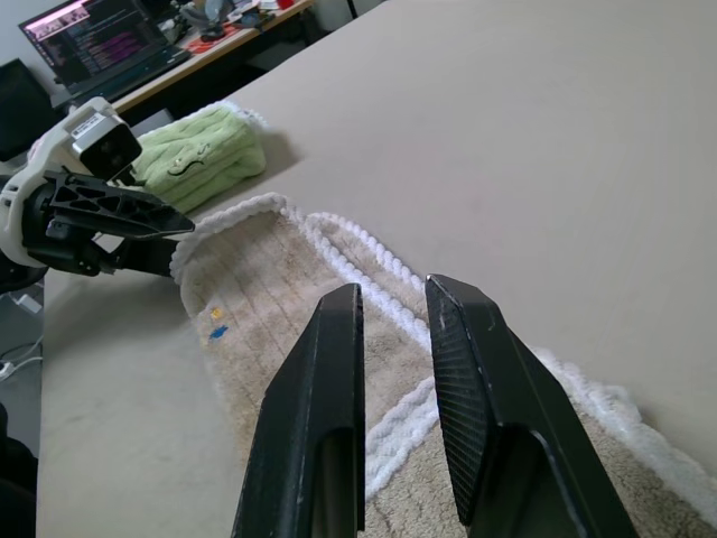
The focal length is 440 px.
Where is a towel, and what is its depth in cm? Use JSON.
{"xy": [195, 157], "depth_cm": 38.3}
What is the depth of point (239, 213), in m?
0.293
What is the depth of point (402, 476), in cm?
15.4
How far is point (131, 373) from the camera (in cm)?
26.9
